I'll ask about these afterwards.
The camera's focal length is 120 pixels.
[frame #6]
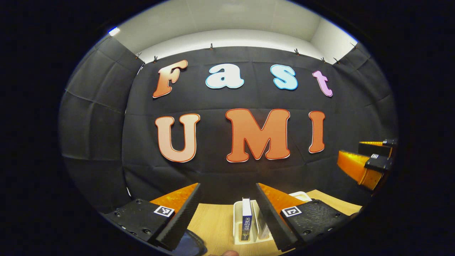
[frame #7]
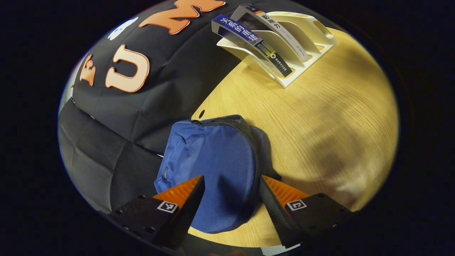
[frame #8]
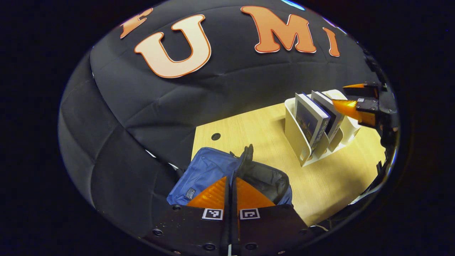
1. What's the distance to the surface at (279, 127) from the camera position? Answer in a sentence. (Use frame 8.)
Measured from the camera, the surface at (279, 127) is 55.8 centimeters away.
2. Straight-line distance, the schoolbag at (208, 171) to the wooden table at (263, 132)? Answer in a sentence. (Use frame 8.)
The Euclidean distance from the schoolbag at (208, 171) to the wooden table at (263, 132) measures 35.8 centimeters.
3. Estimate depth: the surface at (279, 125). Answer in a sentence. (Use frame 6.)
The scene depth at the surface at (279, 125) is 58.7 centimeters.
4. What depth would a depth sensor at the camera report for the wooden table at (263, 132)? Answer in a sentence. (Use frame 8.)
Relative to the camera, the wooden table at (263, 132) sits at a depth of 57.3 centimeters.
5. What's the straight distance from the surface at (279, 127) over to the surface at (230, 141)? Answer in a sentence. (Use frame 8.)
Taking depth into account, the surface at (279, 127) and the surface at (230, 141) are 28.2 centimeters apart.
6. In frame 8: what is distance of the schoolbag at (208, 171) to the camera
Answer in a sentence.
The photo places the schoolbag at (208, 171) at a depth of 37.1 centimeters.
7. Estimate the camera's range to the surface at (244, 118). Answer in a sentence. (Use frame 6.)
Relative to the camera, the surface at (244, 118) sits at a depth of 60.8 centimeters.
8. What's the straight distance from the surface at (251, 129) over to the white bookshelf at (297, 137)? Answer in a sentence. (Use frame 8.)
The surface at (251, 129) and the white bookshelf at (297, 137) sit about 26.9 centimeters from each other.
